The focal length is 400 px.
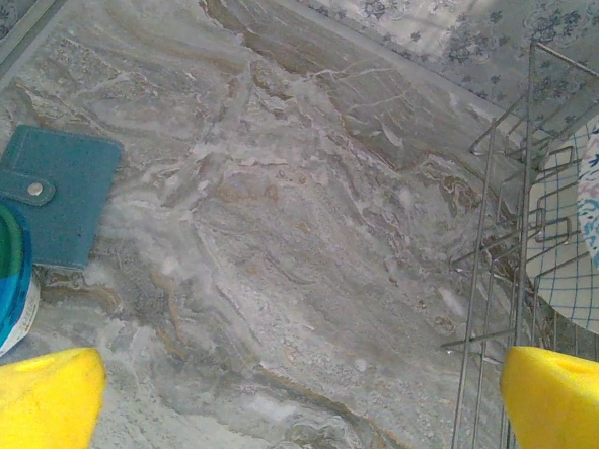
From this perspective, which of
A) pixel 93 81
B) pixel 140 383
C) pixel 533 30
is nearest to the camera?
pixel 140 383

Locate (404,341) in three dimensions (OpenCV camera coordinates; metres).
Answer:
(0.094, 0.104, 0.355)

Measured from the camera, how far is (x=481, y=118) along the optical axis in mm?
482

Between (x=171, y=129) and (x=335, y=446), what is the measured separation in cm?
29.7

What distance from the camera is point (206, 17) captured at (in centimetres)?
40.3

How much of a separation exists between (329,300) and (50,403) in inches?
11.06

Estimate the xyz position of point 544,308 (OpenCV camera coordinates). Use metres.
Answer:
(0.258, 0.088, 0.416)

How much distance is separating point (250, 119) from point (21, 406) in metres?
0.339

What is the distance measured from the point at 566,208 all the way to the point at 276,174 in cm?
29.5

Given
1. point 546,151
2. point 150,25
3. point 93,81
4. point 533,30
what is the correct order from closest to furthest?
point 93,81 < point 150,25 < point 533,30 < point 546,151

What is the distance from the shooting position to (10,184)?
0.280 m

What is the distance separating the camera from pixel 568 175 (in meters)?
0.419

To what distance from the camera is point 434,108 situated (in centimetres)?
46.2

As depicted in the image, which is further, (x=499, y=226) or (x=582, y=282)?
(x=499, y=226)

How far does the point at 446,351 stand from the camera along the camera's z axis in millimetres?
364

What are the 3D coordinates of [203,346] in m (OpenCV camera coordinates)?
(-0.073, 0.092, 0.302)

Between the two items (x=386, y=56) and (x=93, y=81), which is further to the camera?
(x=386, y=56)

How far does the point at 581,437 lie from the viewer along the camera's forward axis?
0.069m

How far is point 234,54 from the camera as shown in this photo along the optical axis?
0.399m

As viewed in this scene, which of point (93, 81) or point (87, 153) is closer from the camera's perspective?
point (87, 153)

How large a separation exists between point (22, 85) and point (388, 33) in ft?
1.279

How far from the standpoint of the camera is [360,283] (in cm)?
36.0

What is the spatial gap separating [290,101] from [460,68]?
24.0 cm
